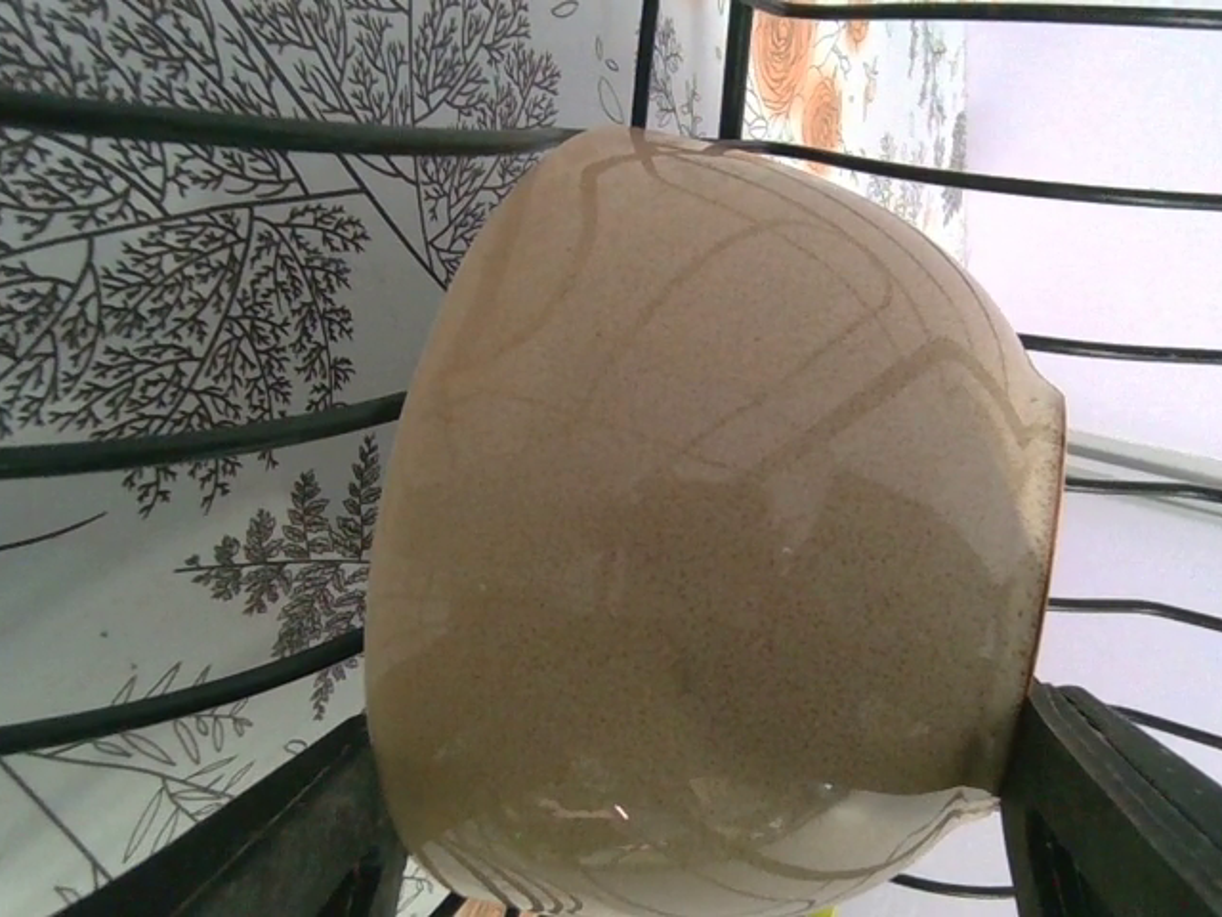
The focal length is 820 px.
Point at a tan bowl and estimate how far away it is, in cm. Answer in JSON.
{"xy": [713, 549], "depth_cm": 8.0}
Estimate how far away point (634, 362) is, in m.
0.081
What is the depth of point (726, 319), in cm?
8.3
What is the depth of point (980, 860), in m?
0.466
